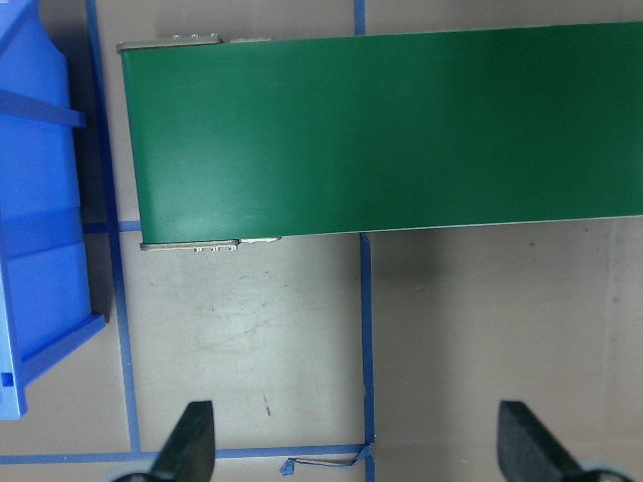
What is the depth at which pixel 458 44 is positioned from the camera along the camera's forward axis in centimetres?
35.9

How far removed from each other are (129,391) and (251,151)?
28.1cm

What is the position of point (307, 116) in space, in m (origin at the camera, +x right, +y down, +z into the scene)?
(-0.013, -0.099, 0.366)

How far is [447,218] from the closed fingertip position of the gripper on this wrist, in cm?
24.4

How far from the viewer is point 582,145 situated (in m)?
0.370

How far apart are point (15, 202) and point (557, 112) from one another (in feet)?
1.366

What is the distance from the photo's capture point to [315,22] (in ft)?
1.372

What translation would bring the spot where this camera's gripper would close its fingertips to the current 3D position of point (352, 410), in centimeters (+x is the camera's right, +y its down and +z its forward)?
(1.6, 11.3, 31.4)

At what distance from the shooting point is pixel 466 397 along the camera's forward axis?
0.473 metres

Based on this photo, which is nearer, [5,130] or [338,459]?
[5,130]

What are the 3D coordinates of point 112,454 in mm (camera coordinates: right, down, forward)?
(-219, 219, 480)

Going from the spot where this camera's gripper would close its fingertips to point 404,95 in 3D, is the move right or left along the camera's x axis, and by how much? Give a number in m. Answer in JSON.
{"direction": "right", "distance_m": 0.050}

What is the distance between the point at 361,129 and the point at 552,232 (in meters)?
0.221

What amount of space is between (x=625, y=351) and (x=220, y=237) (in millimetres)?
413

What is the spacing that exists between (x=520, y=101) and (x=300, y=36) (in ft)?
0.651

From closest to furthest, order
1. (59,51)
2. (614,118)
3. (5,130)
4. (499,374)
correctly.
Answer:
(5,130) → (614,118) → (59,51) → (499,374)

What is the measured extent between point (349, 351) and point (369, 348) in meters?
0.020

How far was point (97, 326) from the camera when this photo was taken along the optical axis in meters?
0.442

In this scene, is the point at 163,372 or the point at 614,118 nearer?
the point at 614,118

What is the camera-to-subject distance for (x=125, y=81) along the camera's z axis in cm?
36.0

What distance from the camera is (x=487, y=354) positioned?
46.6 centimetres

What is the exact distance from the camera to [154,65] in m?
0.357

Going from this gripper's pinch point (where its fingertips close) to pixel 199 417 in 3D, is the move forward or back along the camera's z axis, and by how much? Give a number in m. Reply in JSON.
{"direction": "back", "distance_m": 0.028}

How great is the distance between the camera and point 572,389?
472 millimetres

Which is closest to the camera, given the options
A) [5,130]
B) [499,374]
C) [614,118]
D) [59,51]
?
[5,130]

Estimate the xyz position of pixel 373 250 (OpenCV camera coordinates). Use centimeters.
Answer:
(4.7, 0.7, 45.0)
